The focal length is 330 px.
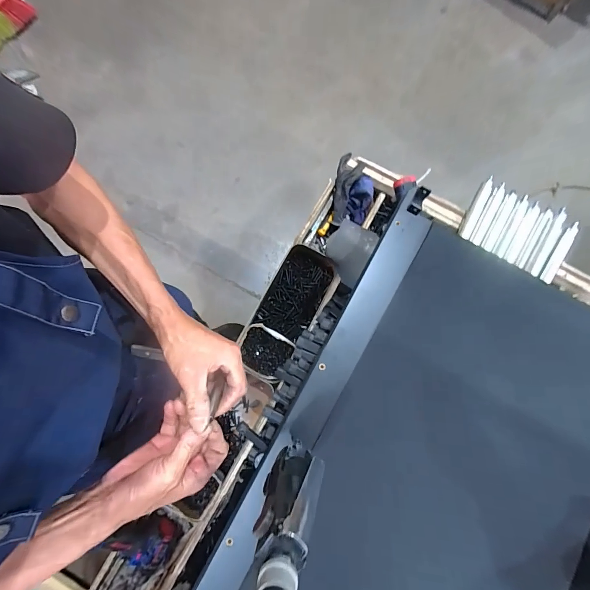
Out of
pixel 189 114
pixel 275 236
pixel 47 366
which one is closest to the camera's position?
pixel 47 366

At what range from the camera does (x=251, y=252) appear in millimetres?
1473

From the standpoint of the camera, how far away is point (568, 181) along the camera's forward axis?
157.4 centimetres

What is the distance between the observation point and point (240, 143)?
1.627 metres

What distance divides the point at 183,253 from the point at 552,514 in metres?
1.383

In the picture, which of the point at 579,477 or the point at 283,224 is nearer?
the point at 579,477

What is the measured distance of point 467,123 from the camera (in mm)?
1581

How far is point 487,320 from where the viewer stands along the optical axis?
51.2cm

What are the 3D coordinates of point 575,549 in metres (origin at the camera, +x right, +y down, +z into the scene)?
(0.365, 0.332, 0.434)

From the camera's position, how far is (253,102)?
63.86 inches

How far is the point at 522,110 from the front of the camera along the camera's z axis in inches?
62.92

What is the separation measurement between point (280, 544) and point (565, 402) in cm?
47.5

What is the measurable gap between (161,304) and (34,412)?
0.155 m

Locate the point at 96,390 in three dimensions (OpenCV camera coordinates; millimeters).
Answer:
(-202, 98, 340)

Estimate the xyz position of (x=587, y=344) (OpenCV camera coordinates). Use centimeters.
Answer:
(43.7, 7.4, 49.8)

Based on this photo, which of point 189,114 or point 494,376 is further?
point 189,114

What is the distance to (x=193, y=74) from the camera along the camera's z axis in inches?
64.60

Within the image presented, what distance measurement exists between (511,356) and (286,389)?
0.420 m

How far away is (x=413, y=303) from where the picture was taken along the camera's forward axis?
533 millimetres

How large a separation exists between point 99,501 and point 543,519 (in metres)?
0.540

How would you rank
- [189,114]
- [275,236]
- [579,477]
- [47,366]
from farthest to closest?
[189,114], [275,236], [579,477], [47,366]

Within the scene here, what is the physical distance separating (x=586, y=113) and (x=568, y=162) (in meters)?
0.279

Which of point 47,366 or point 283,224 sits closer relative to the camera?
point 47,366
